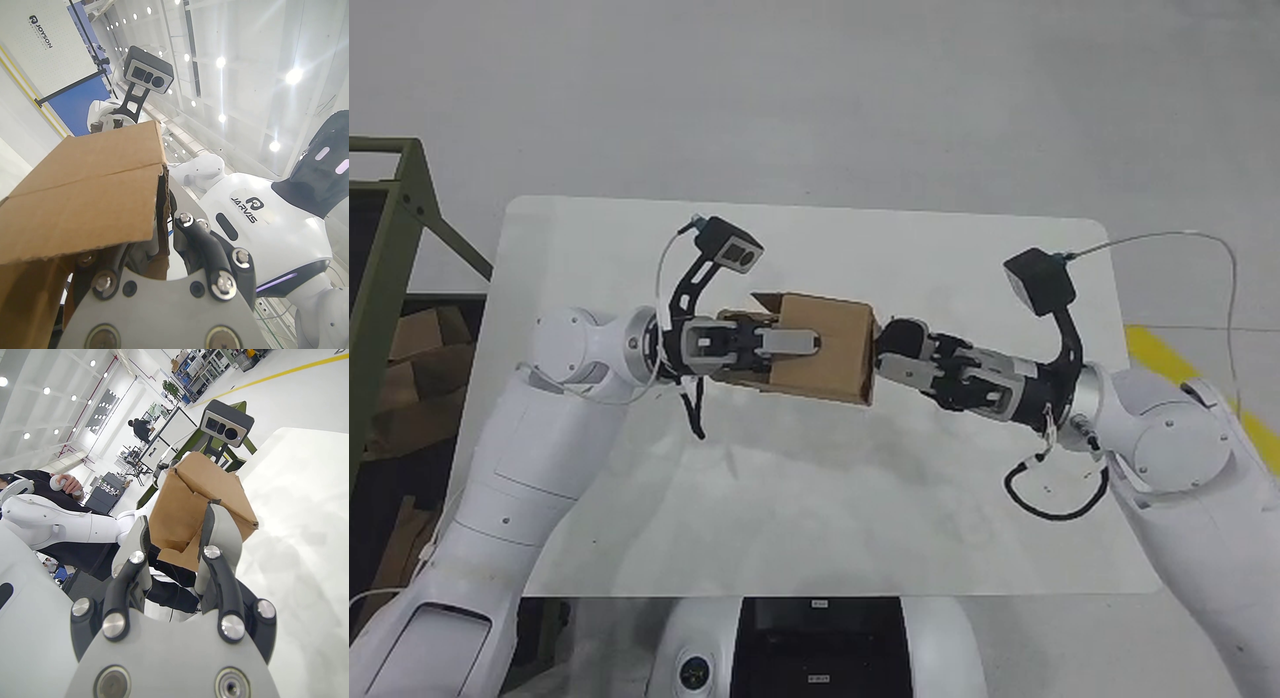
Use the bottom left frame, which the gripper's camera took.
Would the table at (320, 481) be farther from the viewpoint than the spot at (276, 360)? (Y/N)
N
What distance is the spot at (164, 452) from the camera at in centimeters?
158.6 centimeters
Determine the distance from the spot at (184, 505) to the table at (320, 481). [centimeters]
42.7 centimeters
I'd like the distance from the camera to the spot at (287, 631). [centimeters]
29.0 centimeters
What is the depth value of the spot at (42, 521) in centimeters?
38.3 centimeters
